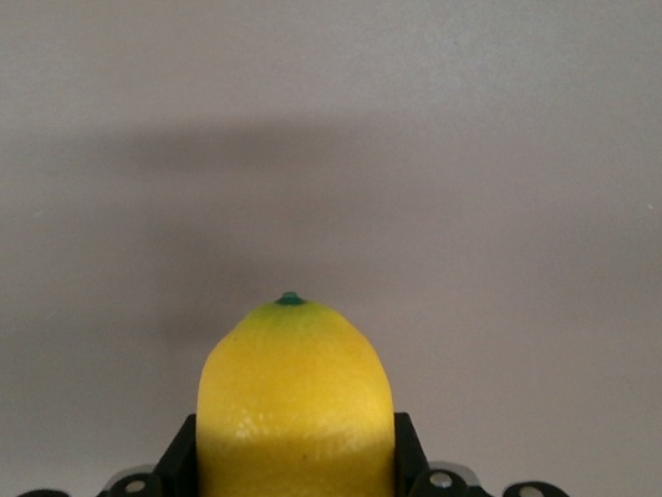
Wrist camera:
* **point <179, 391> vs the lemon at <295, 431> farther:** point <179, 391>
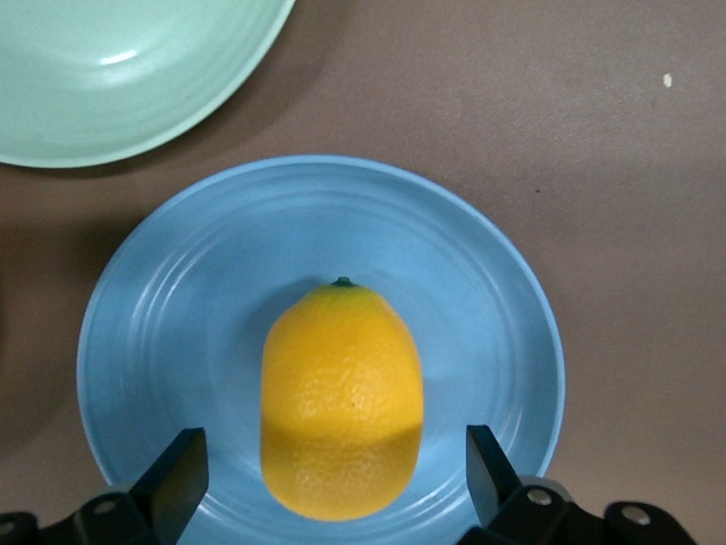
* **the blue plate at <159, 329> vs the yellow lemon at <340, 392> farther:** blue plate
